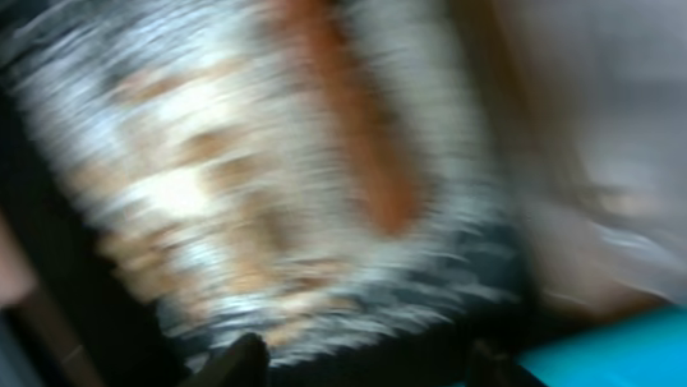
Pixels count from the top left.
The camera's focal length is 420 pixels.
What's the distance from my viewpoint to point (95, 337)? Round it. about 22 centimeters
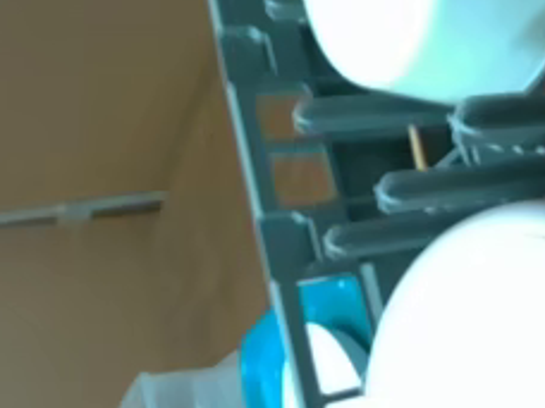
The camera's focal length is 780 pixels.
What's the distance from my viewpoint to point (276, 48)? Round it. about 37 centimeters
